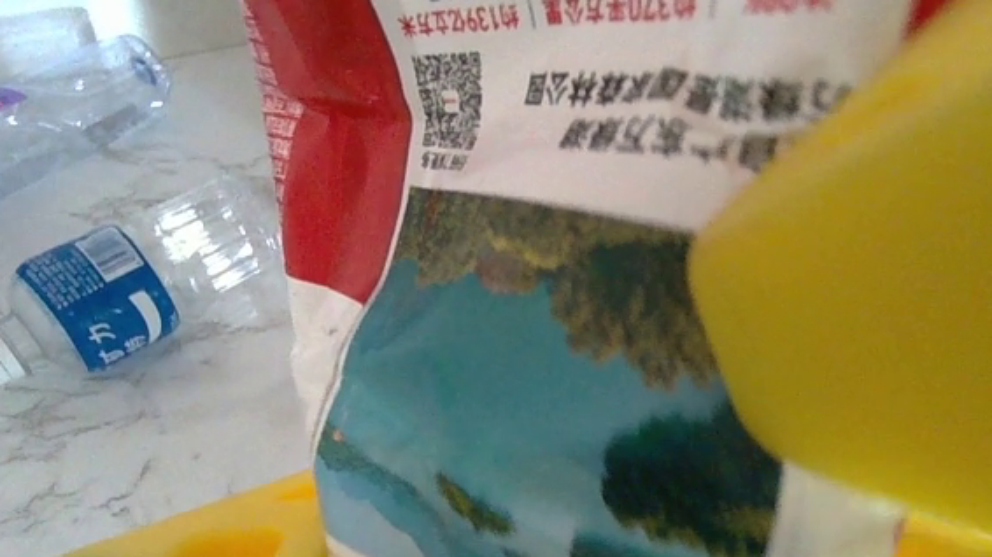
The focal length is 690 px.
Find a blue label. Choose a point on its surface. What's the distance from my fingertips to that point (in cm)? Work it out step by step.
Where the fingertips would meet: pixel (554, 498), depth ≈ 9.5 cm
Blue label: pixel (97, 282), depth ≈ 32.3 cm
Forward = object depth − fingertip depth = 32.3 − 9.5 = 22.8 cm
Right of the fingertips ≈ -21.5 cm
Down from the fingertips ≈ -3.0 cm
Distance = √(forward² + right² + down²) = √(22.8² + (-21.5)² + (-3.0)²) = 31.5 cm
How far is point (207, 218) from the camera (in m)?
0.44
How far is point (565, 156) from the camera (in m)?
0.06
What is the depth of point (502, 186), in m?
0.06
